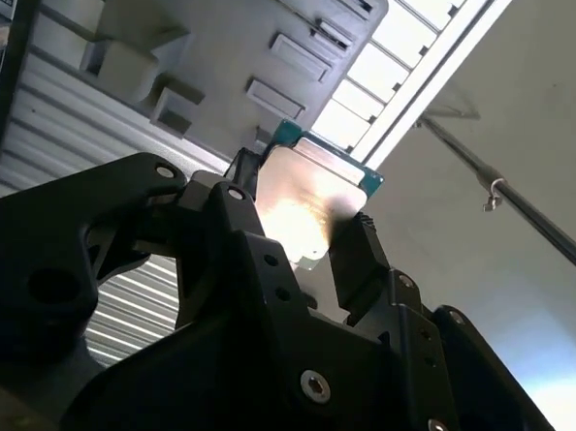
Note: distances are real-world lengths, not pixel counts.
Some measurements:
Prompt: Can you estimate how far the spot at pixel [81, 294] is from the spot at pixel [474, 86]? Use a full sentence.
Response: The straight-line distance between the spot at pixel [474, 86] and the spot at pixel [81, 294] is 1.35 m.

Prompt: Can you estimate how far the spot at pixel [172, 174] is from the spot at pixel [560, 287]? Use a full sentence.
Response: The straight-line distance between the spot at pixel [560, 287] and the spot at pixel [172, 174] is 2.01 m.

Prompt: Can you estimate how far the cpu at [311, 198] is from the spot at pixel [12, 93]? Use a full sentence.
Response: The straight-line distance between the spot at pixel [12, 93] and the cpu at [311, 198] is 0.37 m.

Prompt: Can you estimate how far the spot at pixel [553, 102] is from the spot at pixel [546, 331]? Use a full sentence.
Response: The straight-line distance between the spot at pixel [546, 331] and the spot at pixel [553, 102] is 1.17 m.

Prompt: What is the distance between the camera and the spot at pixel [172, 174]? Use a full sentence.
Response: The spot at pixel [172, 174] is at a depth of 0.11 m.

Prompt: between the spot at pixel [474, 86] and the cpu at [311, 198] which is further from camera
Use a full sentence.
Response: In this photo, of the spot at pixel [474, 86] and the cpu at [311, 198], the more distant one is the spot at pixel [474, 86].

